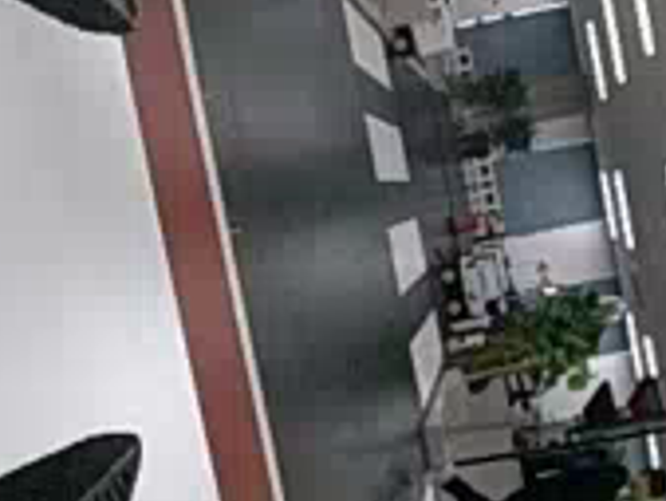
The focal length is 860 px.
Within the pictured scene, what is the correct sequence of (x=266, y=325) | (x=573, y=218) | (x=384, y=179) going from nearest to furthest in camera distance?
(x=266, y=325), (x=384, y=179), (x=573, y=218)

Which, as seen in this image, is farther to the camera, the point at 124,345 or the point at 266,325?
the point at 266,325

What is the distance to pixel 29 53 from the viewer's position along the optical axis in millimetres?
577

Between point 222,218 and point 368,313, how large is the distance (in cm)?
240.3

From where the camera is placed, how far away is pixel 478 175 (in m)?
9.801

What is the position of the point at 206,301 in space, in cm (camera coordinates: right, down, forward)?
(-41.3, 17.3, 302.6)

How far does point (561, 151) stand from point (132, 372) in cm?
965.7

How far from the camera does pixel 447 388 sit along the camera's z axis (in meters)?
8.019

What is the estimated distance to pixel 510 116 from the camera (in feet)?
31.703

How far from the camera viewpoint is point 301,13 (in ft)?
17.445

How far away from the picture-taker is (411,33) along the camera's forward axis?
8740 millimetres

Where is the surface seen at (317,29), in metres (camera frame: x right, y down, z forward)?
(-0.085, -1.451, 5.673)

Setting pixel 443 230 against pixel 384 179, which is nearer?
pixel 384 179

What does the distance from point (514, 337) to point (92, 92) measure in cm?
875.8

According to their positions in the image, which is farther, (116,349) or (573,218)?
(573,218)

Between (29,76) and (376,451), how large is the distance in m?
4.712

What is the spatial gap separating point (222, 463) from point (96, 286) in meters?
2.398

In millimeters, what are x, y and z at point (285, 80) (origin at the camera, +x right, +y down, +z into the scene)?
(-234, -906, 4646)

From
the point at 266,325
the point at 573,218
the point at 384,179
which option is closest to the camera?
the point at 266,325

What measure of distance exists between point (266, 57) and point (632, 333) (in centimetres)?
683.9

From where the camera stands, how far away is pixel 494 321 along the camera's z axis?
928.9 centimetres

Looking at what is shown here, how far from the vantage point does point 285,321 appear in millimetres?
3857

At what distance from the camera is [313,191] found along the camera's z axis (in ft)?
15.694
